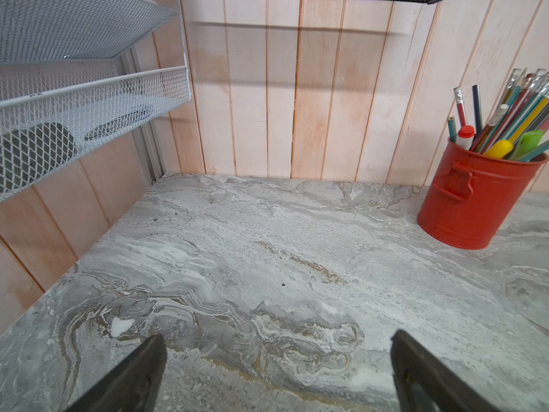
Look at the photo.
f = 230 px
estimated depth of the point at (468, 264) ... 11.0 inches
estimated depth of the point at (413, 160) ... 17.7 inches
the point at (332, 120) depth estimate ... 16.3 inches
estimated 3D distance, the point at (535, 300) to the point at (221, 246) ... 14.1 inches
